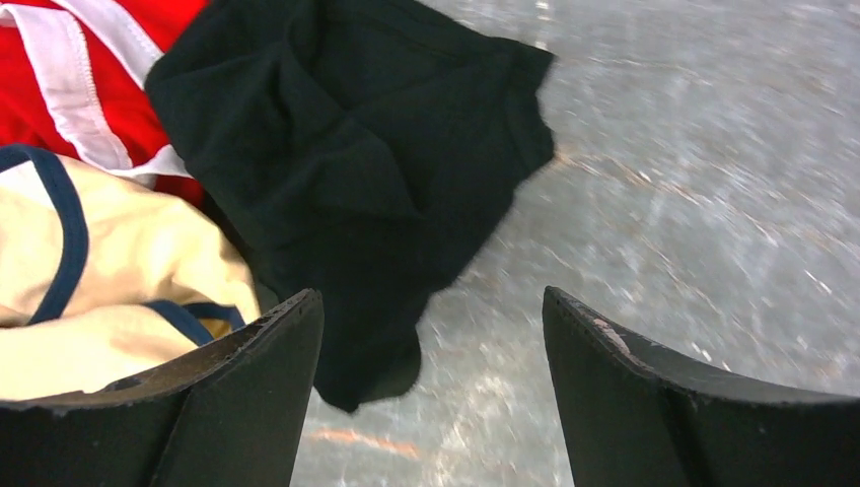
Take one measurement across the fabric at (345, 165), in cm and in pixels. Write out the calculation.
Physical size ≈ 16.3 cm
Endpoints: (171, 49), (475, 252)
Apparent size = √((475 - 171)² + (252 - 49)²) = 366 px
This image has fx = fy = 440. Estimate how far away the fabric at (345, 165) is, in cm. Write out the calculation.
Distance from the camera = focal length · physical size / apparent size = 440 · 16.3 / 366 = 19.6 cm
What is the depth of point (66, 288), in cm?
17.5
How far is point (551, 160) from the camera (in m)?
0.224
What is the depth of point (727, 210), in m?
0.235
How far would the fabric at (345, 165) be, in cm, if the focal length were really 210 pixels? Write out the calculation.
Distance from the camera = focal length · physical size / apparent size = 210 · 16.3 / 366 = 9.4 cm
